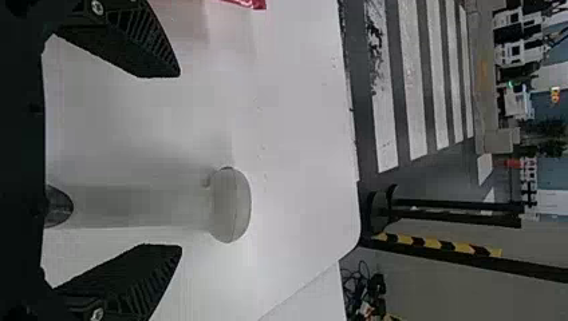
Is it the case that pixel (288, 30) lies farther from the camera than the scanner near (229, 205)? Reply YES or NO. YES
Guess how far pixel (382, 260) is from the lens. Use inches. 88
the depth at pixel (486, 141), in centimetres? 549
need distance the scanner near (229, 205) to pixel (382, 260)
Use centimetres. 228
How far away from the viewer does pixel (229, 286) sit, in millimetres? 318
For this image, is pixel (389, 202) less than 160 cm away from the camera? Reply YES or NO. NO
